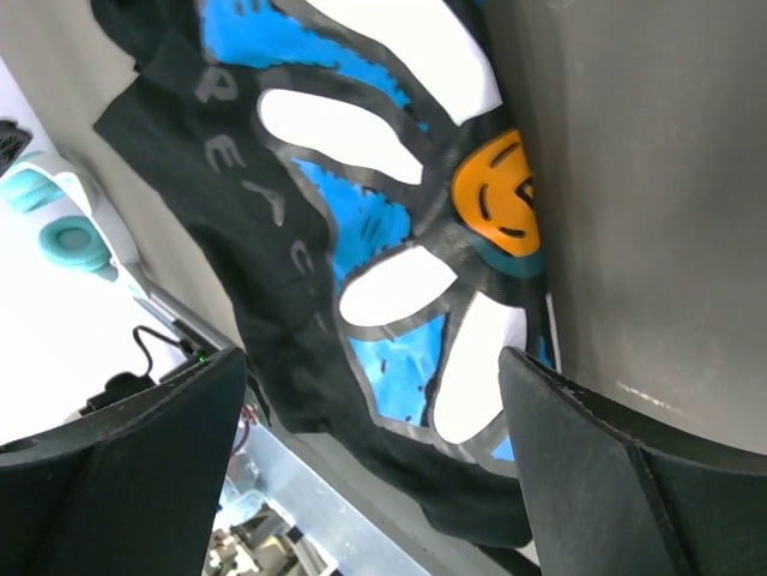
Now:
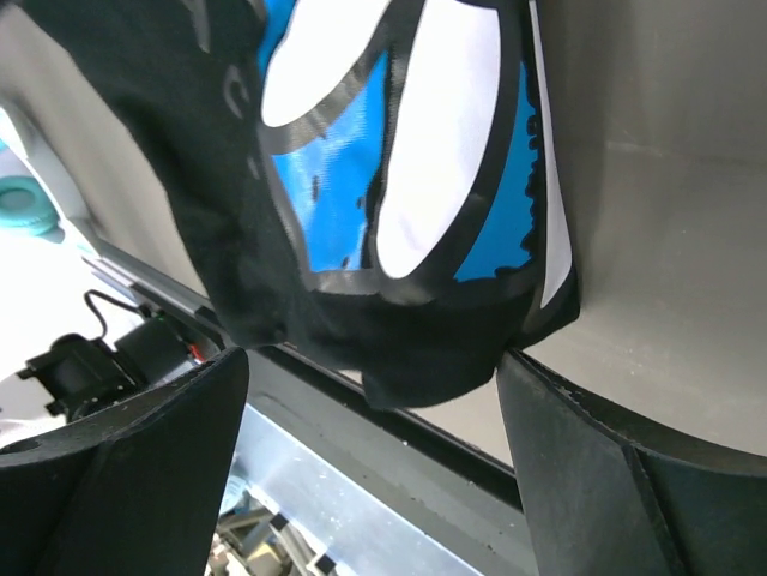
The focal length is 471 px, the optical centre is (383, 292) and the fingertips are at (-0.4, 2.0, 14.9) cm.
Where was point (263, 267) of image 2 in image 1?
[318, 380]
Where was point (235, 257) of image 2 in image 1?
[289, 363]
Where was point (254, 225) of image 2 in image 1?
[314, 349]
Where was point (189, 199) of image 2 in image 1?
[252, 311]
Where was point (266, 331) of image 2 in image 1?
[313, 423]
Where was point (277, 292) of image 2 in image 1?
[326, 397]
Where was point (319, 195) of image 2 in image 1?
[386, 370]
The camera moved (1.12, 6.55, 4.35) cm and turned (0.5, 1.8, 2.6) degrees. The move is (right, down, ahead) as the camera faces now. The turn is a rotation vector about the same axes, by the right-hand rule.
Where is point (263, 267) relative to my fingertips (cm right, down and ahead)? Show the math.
Same point in image 1: (318, 380)
Lens distortion: small
Without the rotation = (318, 380) rotated by (-0.5, -1.8, -2.6) degrees = (307, 388)
Shift in y = 388 - 267 = 121 px
Pixels from centre = 388 - 292 = 96 px
Depth = (focal length * move down - pixels from centre * move ahead) / shift = (471 * 6.55 - 96 * 4.35) / 121 = (3085.05 - 417.6) / 121 = 2667.45 / 121 = 22.0 cm
Right of the camera = (x - centre x) * depth / focal length = (263 - 383) * 22.0 / 471 = -5.6 cm
Down from the camera = (y - centre y) * depth / focal length = (267 - 292) * 22.0 / 471 = -1.2 cm
Offset = (right, down, depth) - fingertips = (-5.6, -1.2, 22.0) - (-0.4, 2.0, 14.9) = (-5.2, -3.2, 7.1) cm
Between the fingers? no
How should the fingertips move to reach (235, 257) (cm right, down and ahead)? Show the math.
Same point in image 1: (289, 363)
Lens distortion: small
Without the rotation = (289, 363) rotated by (-0.5, -1.8, -2.6) degrees = (277, 372)
Shift in y = 372 - 257 = 115 px
Pixels from centre = 372 - 292 = 80 px
Depth = (focal length * move down - pixels from centre * move ahead) / shift = (471 * 6.55 - 80 * 4.35) / 115 = (3085.05 - 348) / 115 = 2737.05 / 115 = 23.8 cm
Right of the camera = (x - centre x) * depth / focal length = (235 - 383) * 23.8 / 471 = -7.5 cm
Down from the camera = (y - centre y) * depth / focal length = (257 - 292) * 23.8 / 471 = -1.8 cm
Offset = (right, down, depth) - fingertips = (-7.5, -1.8, 23.8) - (-0.4, 2.0, 14.9) = (-7.1, -3.8, 8.9) cm
Between the fingers? no
